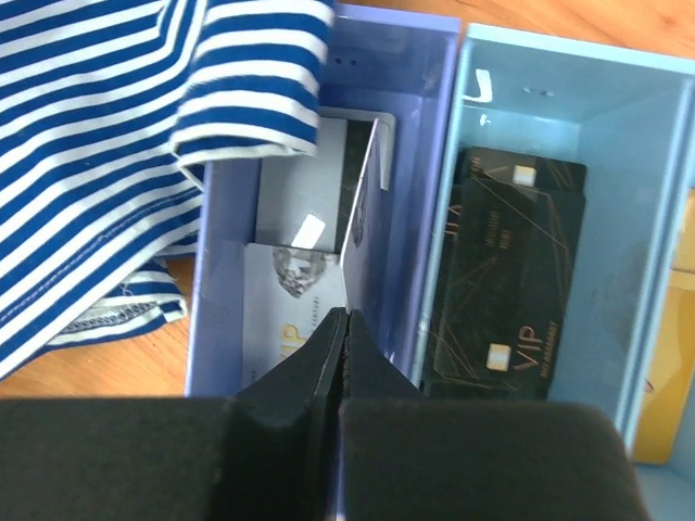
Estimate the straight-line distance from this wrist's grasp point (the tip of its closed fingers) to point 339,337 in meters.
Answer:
0.03

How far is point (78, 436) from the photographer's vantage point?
3.2cm

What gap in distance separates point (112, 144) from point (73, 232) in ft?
0.13

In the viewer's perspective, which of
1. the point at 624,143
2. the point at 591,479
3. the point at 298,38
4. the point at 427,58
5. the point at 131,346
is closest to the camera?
the point at 591,479

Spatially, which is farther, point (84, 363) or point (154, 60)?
point (84, 363)

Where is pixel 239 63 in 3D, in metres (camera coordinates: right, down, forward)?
(-0.029, -0.053, 0.126)

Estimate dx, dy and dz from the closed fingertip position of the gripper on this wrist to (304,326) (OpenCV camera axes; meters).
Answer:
(-0.017, 0.009, 0.047)

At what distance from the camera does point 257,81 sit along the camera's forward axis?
4.89 inches

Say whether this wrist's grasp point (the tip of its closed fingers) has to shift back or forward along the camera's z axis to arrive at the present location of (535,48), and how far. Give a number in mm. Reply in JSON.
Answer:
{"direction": "back", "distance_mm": 23}

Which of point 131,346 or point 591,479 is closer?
point 591,479

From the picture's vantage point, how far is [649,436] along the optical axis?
0.22 meters

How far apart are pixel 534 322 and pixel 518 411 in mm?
187

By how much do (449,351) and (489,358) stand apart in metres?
0.02

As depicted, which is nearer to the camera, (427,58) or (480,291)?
(427,58)

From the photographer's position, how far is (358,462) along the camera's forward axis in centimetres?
3.0

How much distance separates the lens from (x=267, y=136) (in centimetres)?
12.4

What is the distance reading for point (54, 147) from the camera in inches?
7.21

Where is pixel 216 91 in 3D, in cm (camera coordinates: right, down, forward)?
(-3.5, -4.6, 12.8)

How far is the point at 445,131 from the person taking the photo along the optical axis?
135 millimetres

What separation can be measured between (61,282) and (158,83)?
9.1cm

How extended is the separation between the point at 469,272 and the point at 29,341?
17.8cm

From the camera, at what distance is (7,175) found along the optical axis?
17.7cm

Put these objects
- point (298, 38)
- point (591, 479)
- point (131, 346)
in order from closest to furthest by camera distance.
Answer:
point (591, 479), point (298, 38), point (131, 346)

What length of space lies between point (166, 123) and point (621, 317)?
19.6cm

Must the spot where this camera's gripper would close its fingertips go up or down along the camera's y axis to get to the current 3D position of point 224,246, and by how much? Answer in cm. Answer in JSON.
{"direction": "up", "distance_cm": 2.3}

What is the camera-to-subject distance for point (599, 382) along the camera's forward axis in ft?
0.56

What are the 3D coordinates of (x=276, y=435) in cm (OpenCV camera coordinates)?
(-0.6, 1.6, 4.3)
